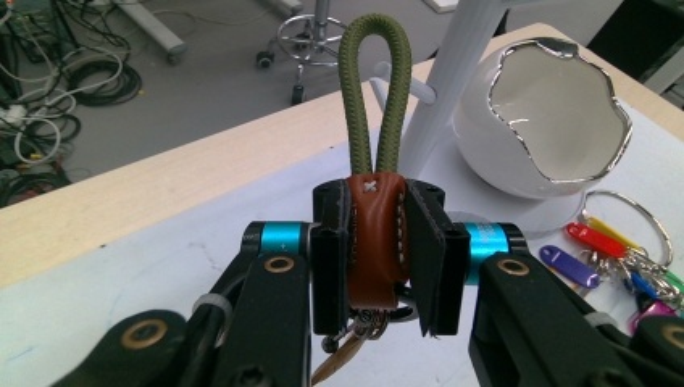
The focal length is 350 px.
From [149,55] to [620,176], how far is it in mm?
1495

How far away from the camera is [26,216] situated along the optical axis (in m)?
0.271

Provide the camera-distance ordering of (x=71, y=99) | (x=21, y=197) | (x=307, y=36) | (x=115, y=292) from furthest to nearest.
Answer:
(x=307, y=36), (x=71, y=99), (x=21, y=197), (x=115, y=292)

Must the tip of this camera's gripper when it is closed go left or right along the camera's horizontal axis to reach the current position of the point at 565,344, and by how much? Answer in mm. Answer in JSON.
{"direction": "right", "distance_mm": 23}

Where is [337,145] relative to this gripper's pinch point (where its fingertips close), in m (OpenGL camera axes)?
(-0.014, 0.053, -0.223)

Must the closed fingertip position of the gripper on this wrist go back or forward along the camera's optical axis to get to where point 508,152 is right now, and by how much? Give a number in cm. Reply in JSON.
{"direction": "forward", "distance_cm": 14.5}

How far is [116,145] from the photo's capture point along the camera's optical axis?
3.551 feet

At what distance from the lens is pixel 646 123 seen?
0.440m

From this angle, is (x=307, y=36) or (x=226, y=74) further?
(x=307, y=36)

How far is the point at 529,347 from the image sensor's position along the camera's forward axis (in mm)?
52

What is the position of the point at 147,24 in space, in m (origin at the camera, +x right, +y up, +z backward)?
(-0.744, 0.645, -1.327)

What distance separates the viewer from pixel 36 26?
1134mm

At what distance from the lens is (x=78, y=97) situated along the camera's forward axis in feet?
3.789

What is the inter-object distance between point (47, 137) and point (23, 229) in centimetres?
103.2

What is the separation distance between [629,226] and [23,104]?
4.989ft

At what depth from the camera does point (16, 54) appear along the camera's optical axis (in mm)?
1174

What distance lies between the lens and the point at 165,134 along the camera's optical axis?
1135 millimetres

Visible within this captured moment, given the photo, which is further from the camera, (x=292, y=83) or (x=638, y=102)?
(x=292, y=83)

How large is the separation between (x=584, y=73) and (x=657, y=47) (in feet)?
5.109

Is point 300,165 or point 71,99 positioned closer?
point 300,165

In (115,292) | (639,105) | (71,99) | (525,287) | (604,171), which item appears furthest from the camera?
(71,99)

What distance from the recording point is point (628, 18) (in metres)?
1.446

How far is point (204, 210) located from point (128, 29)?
1.497 meters

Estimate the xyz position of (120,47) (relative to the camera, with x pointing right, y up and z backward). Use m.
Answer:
(-0.842, 0.555, -1.317)

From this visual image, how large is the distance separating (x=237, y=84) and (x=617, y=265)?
1.283m

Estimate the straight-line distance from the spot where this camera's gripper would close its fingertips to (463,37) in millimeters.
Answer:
99

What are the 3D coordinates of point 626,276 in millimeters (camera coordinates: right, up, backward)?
(240, -70, -293)
